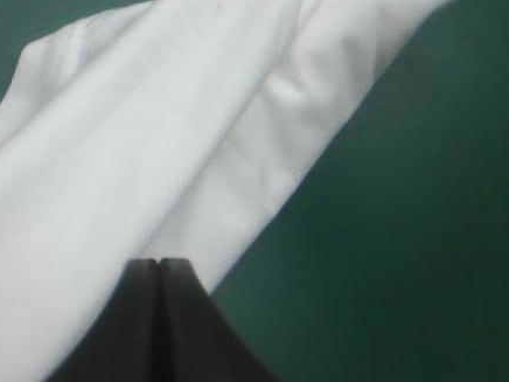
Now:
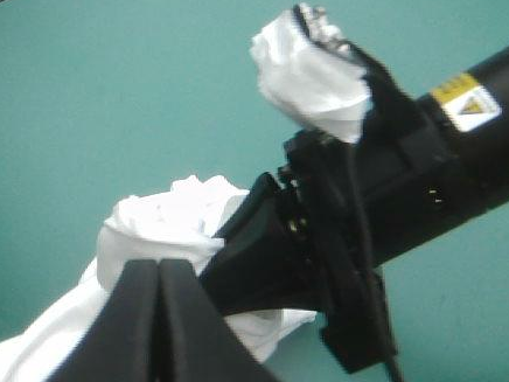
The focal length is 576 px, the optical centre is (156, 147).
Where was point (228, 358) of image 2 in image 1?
on the gripper
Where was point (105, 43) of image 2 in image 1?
out of view
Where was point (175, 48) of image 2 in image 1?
out of view
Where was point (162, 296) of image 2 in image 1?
on the gripper
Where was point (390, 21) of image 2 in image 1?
out of view
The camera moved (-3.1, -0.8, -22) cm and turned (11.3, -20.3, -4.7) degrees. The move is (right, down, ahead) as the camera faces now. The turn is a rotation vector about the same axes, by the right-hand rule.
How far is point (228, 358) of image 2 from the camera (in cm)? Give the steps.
Match in image 1: it moves with the camera, so can't triangulate
Estimated depth ≈ 8.0 cm
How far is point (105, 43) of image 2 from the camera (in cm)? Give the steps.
Match in image 1: out of view, so can't triangulate
Estimated depth ≈ 54.3 cm
